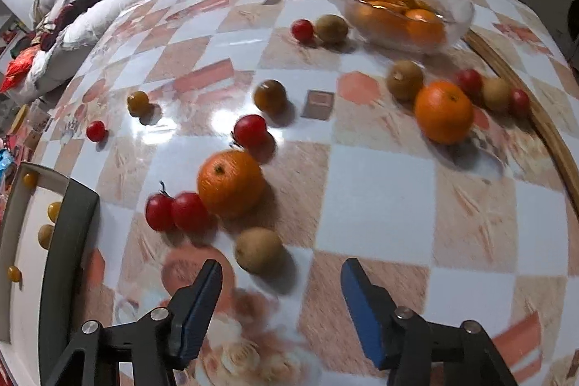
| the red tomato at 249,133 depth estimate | 6 inches |
